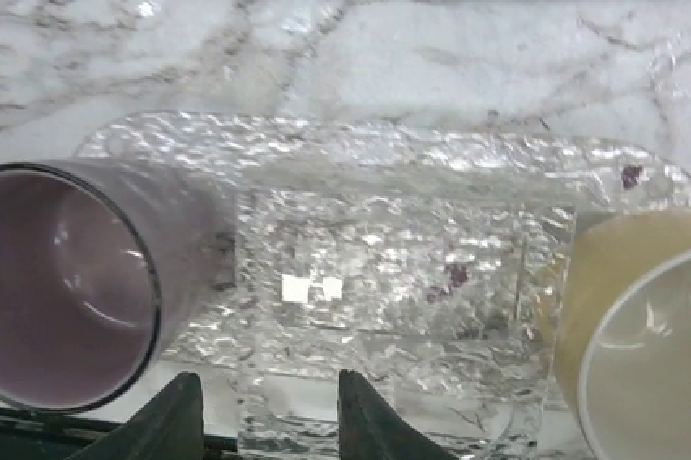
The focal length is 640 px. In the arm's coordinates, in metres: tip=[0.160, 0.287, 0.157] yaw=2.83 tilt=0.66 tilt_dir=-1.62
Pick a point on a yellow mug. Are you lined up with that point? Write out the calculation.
Yellow mug: at (682, 358)
Going straight down, the gripper lands at: (347, 276)
Offset right in the picture ≈ 0.137 m
Offset up in the picture ≈ -0.027 m
Picture right, in the arm's axes = (cos(yaw), sin(yaw)) = (cos(2.83), sin(2.83)) = (-0.952, 0.307)
Picture up, in the arm's axes = (-sin(yaw), cos(yaw)) = (-0.307, -0.952)
Move = offset right * picture right + offset up * picture up = 0.137 * (-0.952, 0.307) + (-0.027) * (-0.307, -0.952) = (-0.122, 0.068) m
Target = tip + move = (0.160, 0.287) + (-0.122, 0.068) = (0.038, 0.355) m
Length of the move = sqrt((-0.122)^2 + 0.068^2) = 0.140 m
Lined up (within 0.02 m)? 0.140 >= 0.02, so no
